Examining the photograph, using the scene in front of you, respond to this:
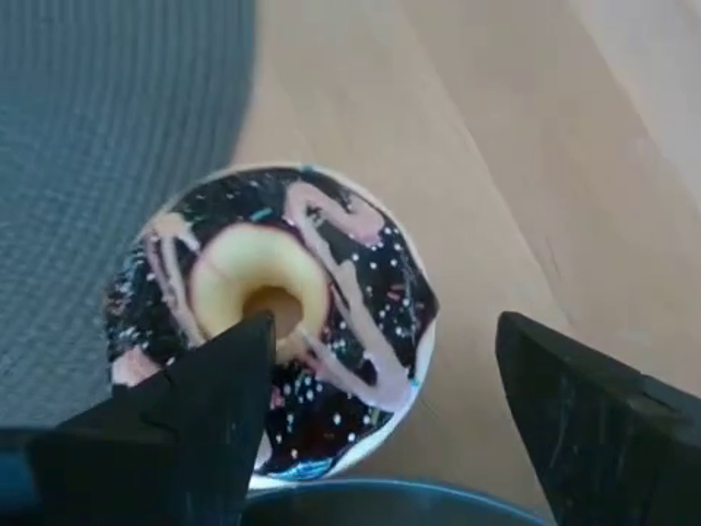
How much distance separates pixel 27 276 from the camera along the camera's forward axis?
0.473ft

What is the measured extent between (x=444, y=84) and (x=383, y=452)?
109 mm

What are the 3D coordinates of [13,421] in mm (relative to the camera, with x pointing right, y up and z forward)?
(-98, -46, 136)

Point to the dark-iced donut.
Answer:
[278, 320]

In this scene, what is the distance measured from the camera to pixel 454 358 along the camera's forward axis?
129mm

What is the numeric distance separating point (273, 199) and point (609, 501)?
0.279 feet

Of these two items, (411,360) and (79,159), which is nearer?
(411,360)

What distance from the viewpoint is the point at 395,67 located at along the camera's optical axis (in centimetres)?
14.7

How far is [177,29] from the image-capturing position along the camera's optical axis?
15.6 cm

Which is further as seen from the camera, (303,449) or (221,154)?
(221,154)

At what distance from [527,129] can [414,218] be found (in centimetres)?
4.3

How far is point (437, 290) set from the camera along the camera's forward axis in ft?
0.436

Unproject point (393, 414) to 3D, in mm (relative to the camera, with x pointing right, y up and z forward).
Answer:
(9, -33, 104)

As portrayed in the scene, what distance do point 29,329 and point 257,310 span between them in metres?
0.080

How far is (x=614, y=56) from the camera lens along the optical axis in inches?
5.56

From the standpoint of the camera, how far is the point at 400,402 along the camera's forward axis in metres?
0.105

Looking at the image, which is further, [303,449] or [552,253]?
[552,253]

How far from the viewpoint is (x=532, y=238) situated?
13.3cm
